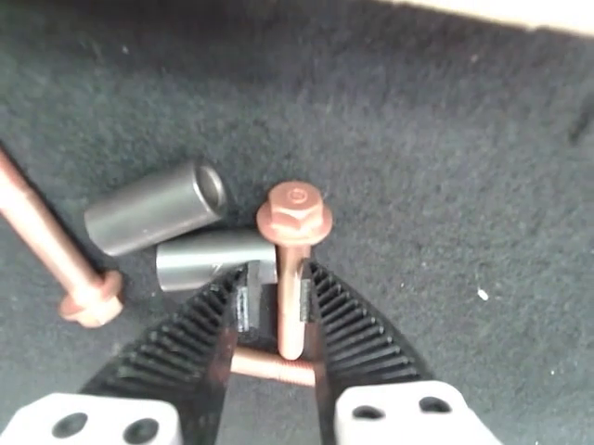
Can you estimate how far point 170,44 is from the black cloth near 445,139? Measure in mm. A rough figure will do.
71 mm
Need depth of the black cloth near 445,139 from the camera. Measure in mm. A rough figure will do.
106 mm
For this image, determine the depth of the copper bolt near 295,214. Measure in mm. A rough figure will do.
113 mm
